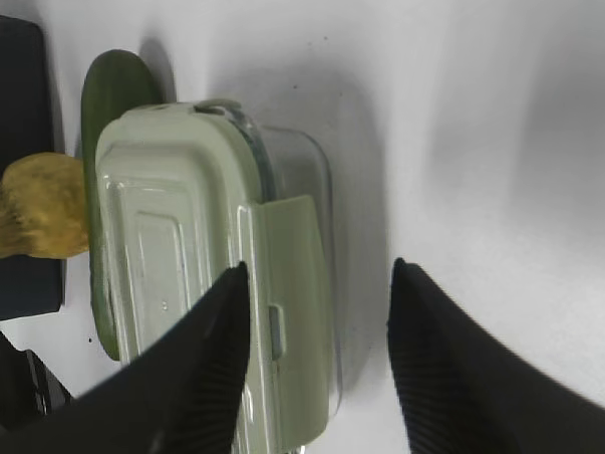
<question>What depth does the camera see the cucumber at (inches)? Round it. Just the number.</question>
<answer>10</answer>
<question>Which horizontal and vertical shift centers the end effector on the cucumber (inches)? Round it. Just the number. Count left and up as positive.</question>
<answer>(4, 1)</answer>
